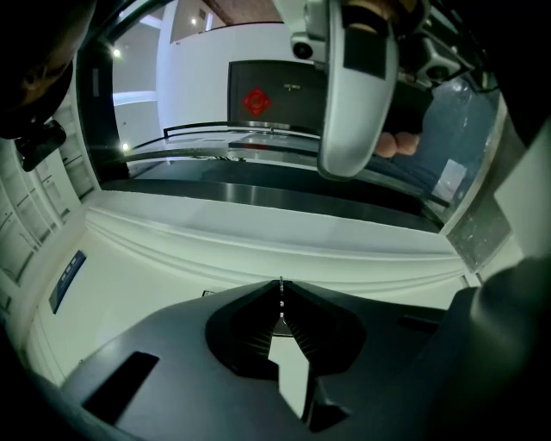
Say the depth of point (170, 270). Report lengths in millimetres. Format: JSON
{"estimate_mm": 267}
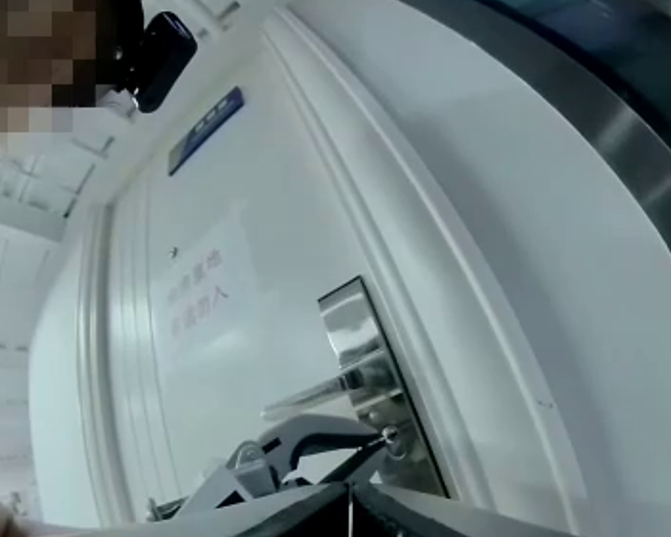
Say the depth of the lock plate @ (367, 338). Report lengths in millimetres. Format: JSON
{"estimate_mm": 334}
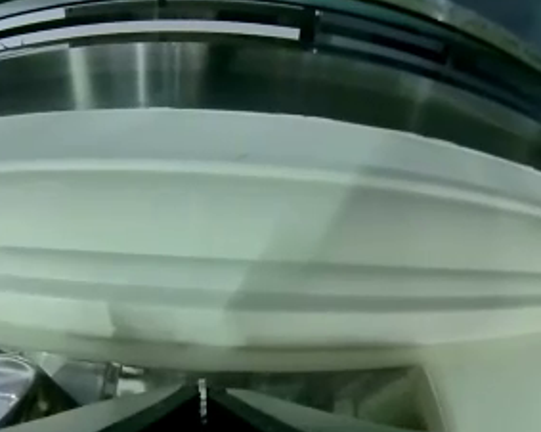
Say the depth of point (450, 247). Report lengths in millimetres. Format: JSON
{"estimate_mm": 190}
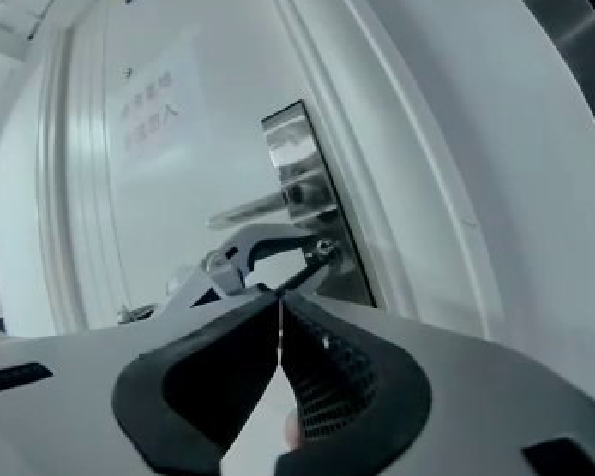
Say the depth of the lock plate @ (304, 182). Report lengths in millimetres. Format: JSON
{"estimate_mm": 327}
